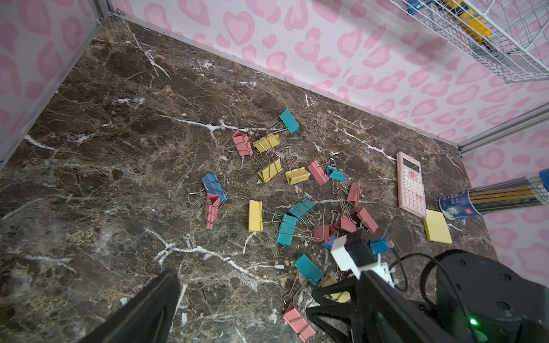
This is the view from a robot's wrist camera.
### Which is nearest the camera out of pixel 97,110 and pixel 444,60?
Pixel 97,110

### Can you tell how far pixel 157,127 is from the camera?
360 millimetres

### Find the depth of pixel 79,103.
330 millimetres

### Along the viewing direction, how far away is pixel 296,230?
380 millimetres

### Which is at less depth: pixel 463,193 or pixel 64,172?
Pixel 64,172

